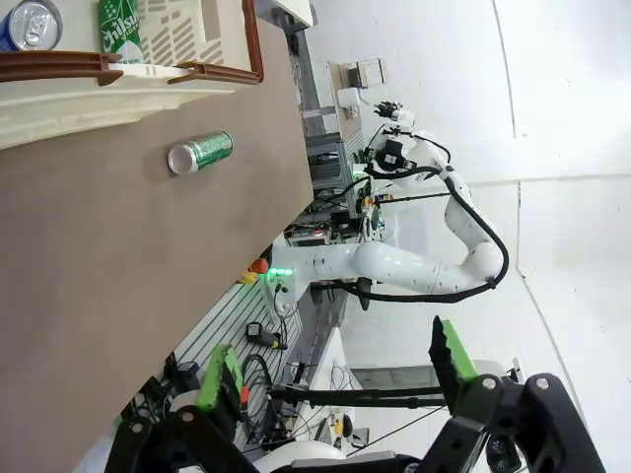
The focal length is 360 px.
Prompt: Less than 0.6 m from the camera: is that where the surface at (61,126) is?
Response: Yes.

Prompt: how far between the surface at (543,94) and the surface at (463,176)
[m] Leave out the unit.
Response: 1.475

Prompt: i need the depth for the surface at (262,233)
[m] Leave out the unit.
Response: 0.822

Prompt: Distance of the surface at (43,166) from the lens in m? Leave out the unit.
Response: 0.297

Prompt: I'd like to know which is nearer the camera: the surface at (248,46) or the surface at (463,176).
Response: surface at (248,46)

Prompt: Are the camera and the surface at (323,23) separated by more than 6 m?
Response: No.

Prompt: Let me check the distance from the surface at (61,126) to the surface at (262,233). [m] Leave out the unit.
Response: 0.568

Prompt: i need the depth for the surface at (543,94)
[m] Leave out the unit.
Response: 3.338

